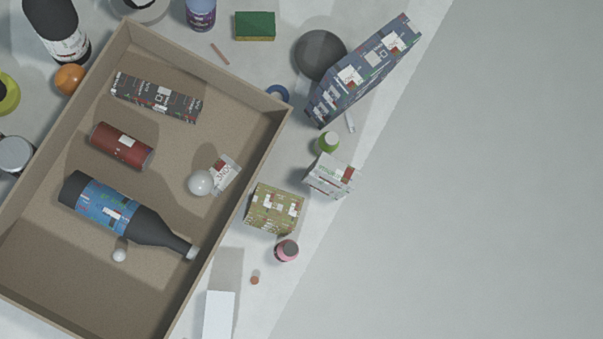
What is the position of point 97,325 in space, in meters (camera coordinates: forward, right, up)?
(1.275, -0.419, -0.320)

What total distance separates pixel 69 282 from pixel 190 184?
319mm

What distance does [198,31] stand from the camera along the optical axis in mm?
1418

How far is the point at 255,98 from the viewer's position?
4.413ft

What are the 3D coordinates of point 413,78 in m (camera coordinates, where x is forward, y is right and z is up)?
(2.163, 0.388, 0.314)

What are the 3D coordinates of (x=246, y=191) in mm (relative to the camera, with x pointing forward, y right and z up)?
(1256, -110, -44)

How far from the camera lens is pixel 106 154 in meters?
1.340

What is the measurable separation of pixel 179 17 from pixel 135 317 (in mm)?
674

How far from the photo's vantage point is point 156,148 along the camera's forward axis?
1.360 meters

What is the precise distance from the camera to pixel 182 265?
132.4 centimetres

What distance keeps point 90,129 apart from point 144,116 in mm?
118

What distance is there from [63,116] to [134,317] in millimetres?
435

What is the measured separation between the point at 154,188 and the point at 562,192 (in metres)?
1.476

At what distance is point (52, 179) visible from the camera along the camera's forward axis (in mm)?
1313

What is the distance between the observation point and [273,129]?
1.409 m

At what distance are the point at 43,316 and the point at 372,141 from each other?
783 mm

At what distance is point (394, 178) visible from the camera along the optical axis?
2086 mm

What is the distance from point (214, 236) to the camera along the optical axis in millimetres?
1345
